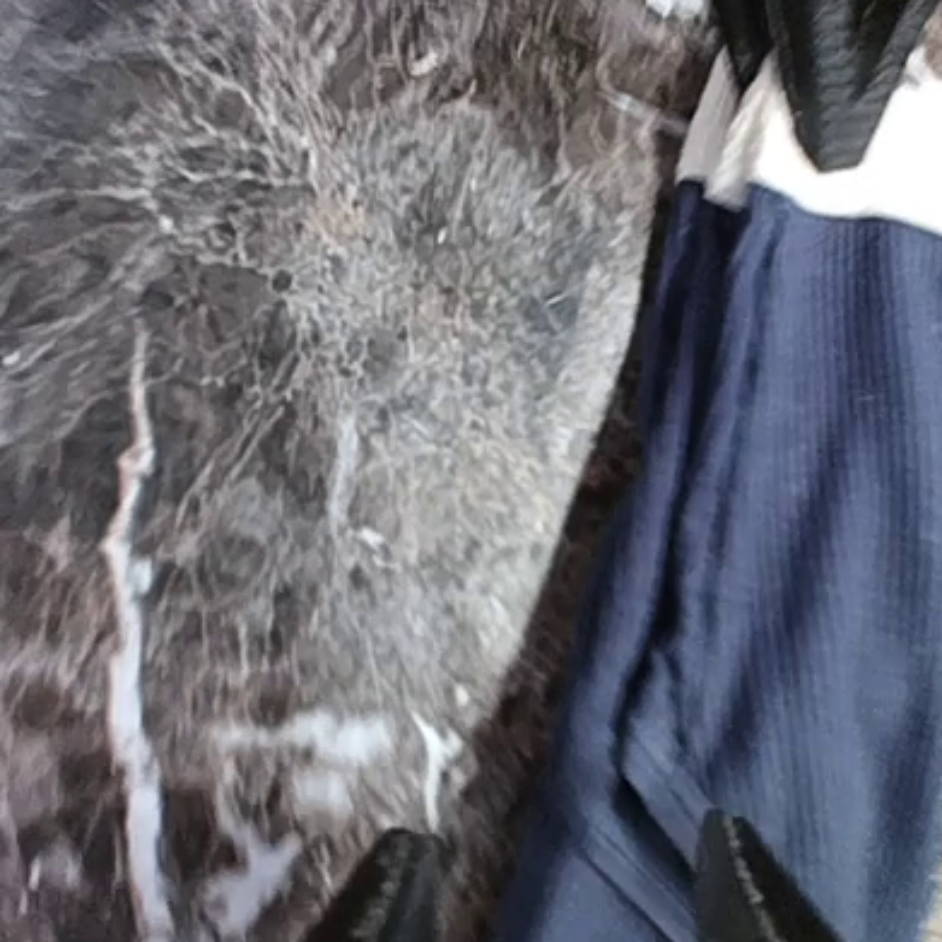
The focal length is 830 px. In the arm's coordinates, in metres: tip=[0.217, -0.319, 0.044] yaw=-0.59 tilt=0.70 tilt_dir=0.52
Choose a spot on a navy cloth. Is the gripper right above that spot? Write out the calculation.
Navy cloth: at (779, 654)
Where the gripper would land: (495, 800)
Gap right in the picture ≈ 0.039 m
Gap up in the picture ≈ 0.023 m
Picture right, in the arm's axes = (cos(yaw), sin(yaw)) = (cos(-0.59), sin(-0.59)) = (0.831, -0.556)
Picture up, in the arm's axes = (-sin(yaw), cos(yaw)) = (0.556, 0.831)
Move = gap right × picture right + gap up × picture up = 0.039 × (0.831, -0.556) + 0.023 × (0.556, 0.831) = (0.045, -0.003) m
Target = tip + move = (0.217, -0.319) + (0.045, -0.003) = (0.262, -0.322) m
Length of the move = √(0.045² + (-0.003)²) = 0.045 m
Lined up (within 0.02 m)? 0.045 ≥ 0.02, so no
